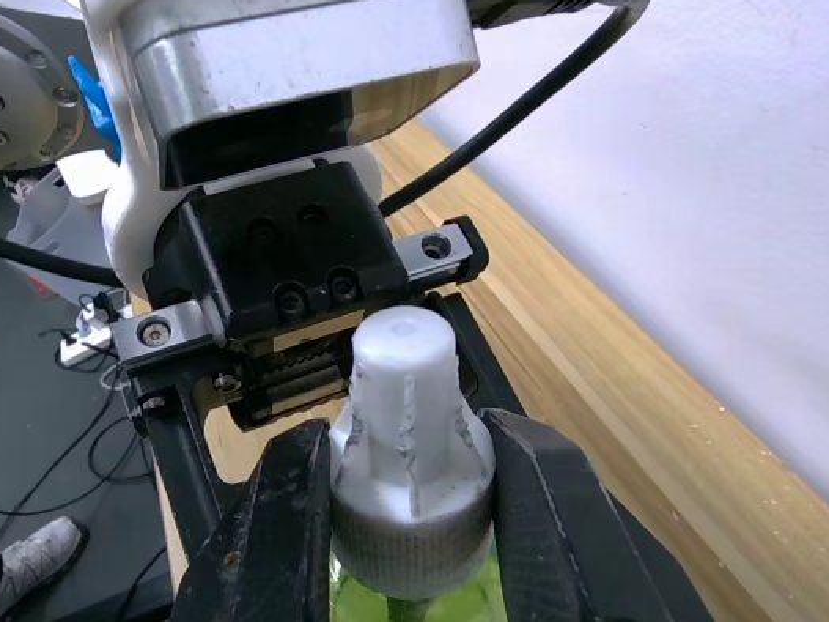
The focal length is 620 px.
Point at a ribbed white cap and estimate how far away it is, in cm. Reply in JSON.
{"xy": [400, 410], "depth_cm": 8.1}
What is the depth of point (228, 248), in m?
0.116
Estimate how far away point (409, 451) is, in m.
0.082
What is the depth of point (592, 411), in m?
0.343
